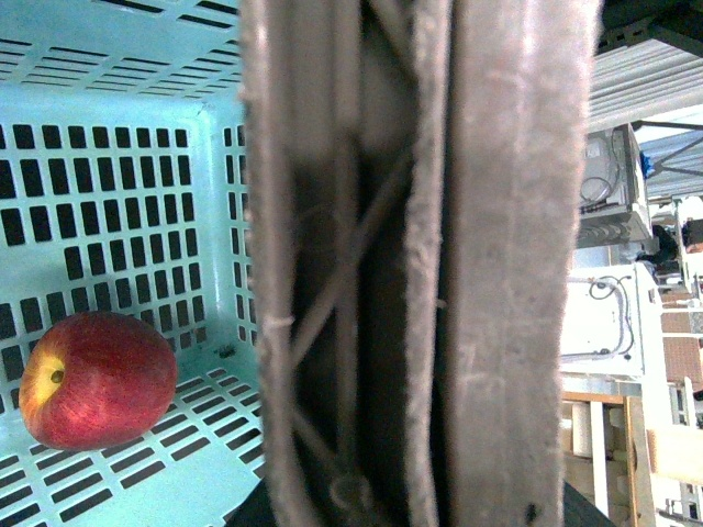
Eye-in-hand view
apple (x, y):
x=98, y=378
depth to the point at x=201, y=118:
31 cm
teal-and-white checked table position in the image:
Teal-and-white checked table not found
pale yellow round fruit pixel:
Not in frame
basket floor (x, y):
x=211, y=419
